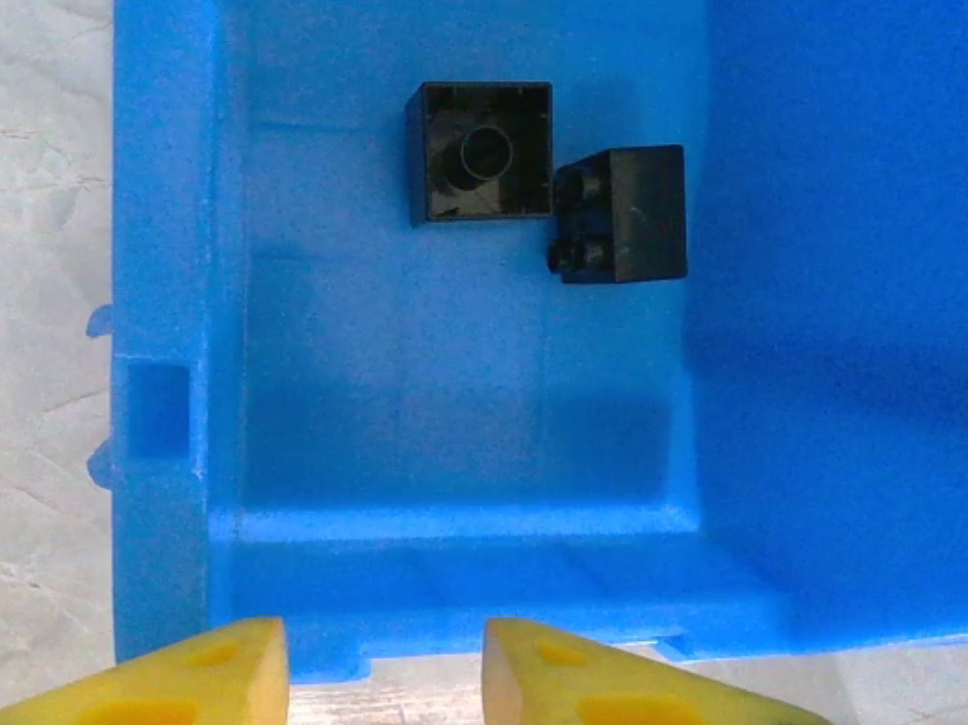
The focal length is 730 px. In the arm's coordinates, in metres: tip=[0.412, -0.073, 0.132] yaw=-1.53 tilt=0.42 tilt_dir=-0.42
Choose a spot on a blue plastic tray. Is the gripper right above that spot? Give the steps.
Blue plastic tray: at (392, 440)
Where the gripper would land: (306, 483)
Gap right in the picture: about 0.023 m
Gap up in the picture: about 0.011 m
Picture right, in the arm's axes = (cos(yaw), sin(yaw)) = (cos(-1.53), sin(-1.53)) = (0.041, -0.999)
Picture up, in the arm's axes = (-sin(yaw), cos(yaw)) = (0.999, 0.041)
Move = gap right * picture right + gap up * picture up = 0.023 * (0.041, -0.999) + 0.011 * (0.999, 0.041) = (0.012, -0.023) m
Goal = tip + move = (0.412, -0.073) + (0.012, -0.023) = (0.424, -0.096) m
Length of the move = sqrt(0.012^2 + (-0.023)^2) = 0.026 m
Lined up (within 0.02 m)? 0.026 >= 0.02, so no
